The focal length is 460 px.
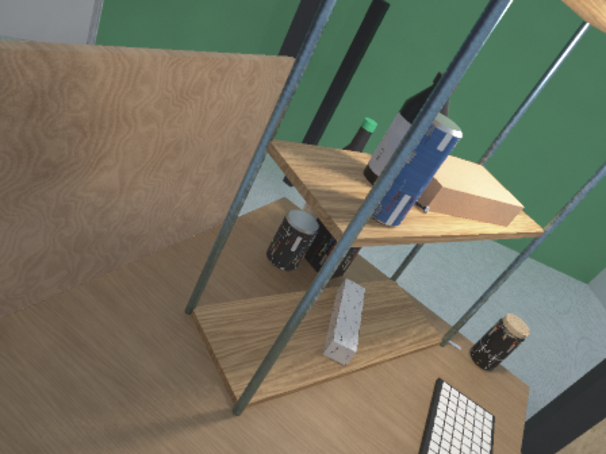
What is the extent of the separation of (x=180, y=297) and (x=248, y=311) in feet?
0.375

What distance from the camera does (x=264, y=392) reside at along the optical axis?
678 mm

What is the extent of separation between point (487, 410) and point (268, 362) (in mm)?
544

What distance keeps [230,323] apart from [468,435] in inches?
18.14

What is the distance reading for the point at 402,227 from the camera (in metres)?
0.560

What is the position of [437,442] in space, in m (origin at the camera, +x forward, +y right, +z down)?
(0.739, 0.223, 0.358)

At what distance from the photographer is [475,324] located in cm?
269.7

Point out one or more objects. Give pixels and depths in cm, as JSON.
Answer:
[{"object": "box", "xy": [470, 193], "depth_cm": 64.5}, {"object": "can", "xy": [418, 172], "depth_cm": 49.8}]

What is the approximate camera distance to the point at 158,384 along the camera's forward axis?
2.079ft

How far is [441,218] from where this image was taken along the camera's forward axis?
25.24 inches

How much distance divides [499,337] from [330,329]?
1.252 ft

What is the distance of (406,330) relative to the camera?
3.113 ft

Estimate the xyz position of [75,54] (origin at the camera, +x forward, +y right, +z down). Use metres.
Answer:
(0.616, -0.290, -0.220)

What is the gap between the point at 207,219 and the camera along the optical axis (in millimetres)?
1222

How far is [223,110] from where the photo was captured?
963 millimetres
